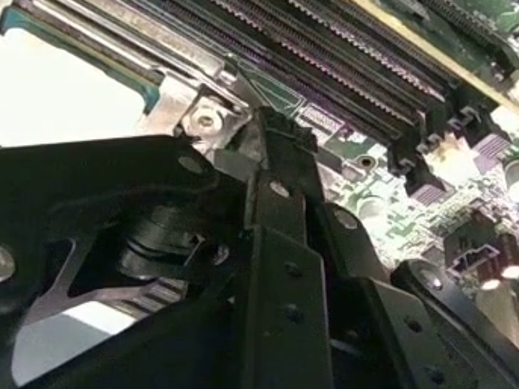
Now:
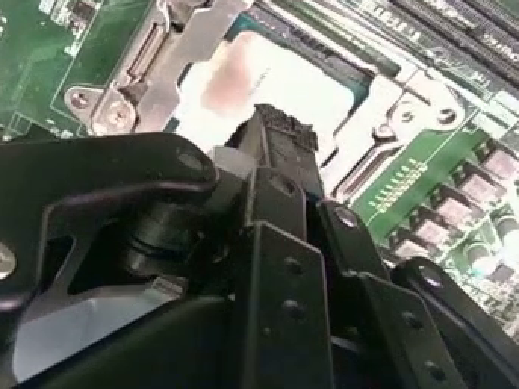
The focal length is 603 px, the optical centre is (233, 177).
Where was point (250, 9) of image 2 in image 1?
[14, 5]
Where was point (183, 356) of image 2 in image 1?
on the gripper
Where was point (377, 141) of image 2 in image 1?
hidden
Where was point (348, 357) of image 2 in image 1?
on the gripper
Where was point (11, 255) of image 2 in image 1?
on the gripper
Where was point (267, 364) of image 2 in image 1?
on the gripper
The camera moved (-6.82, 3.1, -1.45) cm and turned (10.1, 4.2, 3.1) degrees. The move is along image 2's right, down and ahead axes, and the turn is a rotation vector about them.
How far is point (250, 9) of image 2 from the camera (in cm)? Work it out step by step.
Match in image 1: (14, 5)
Lens distortion: small
Without the rotation = (14, 5) rotated by (-10.1, -4.2, -3.1) degrees = (-36, 125)
Parallax in x = -36 - 250 = -286 px
Pixels from centre = -36 - 233 = -269 px
Depth = (focal length × move right - pixels from centre × move ahead) / parallax = (603 × (-6.82) - (-269) × (-1.45)) / (-286) = (-4112.46 - 390.05) / (-286) = -4502.51 / (-286) = 15.7 cm
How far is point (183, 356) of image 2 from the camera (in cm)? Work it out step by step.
Match in image 1: it moves with the camera, so can't triangulate
Depth by eye ≈ 7.5 cm
